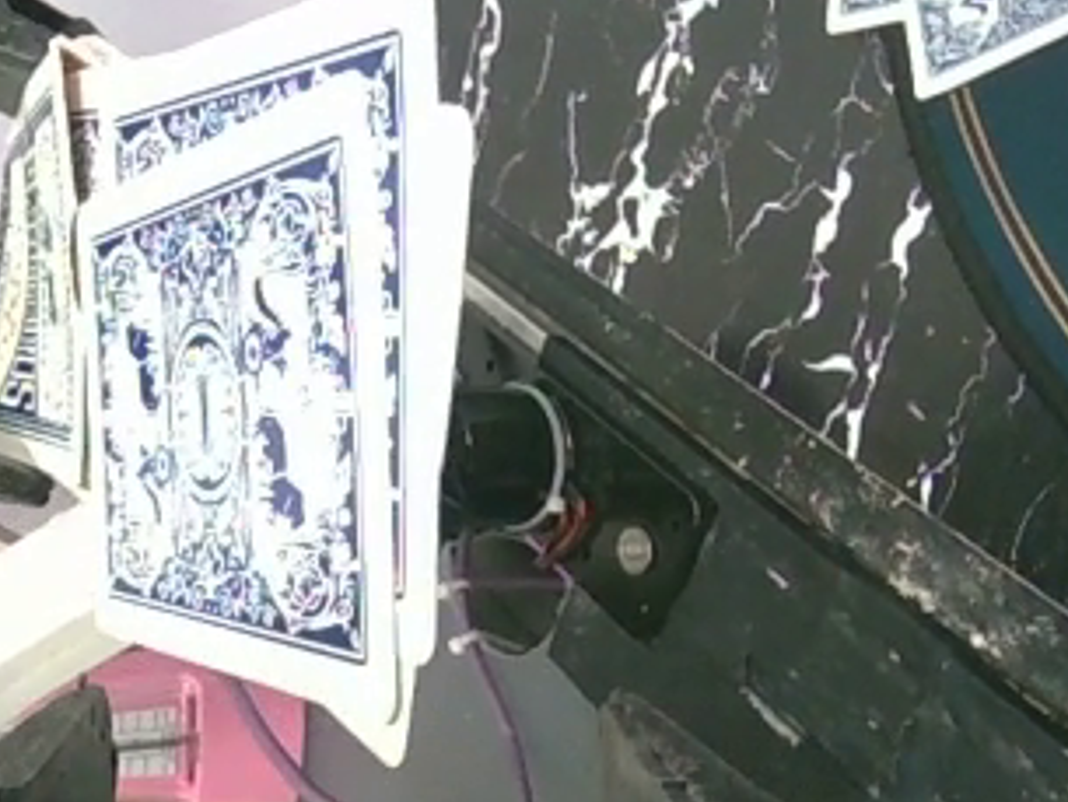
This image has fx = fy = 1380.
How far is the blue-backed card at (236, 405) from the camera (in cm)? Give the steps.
Actual size ≈ 6.4 cm
Endpoints: (225, 135), (248, 678)
Size in pixels = sqrt((248 - 225)^2 + (678 - 135)^2) = 543 px
Distance = focal length * actual size / size in pixels = 1380 * 6.4 / 543 = 16.3 cm
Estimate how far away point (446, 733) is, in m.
0.703
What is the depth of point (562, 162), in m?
0.599
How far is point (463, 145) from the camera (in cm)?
11.9
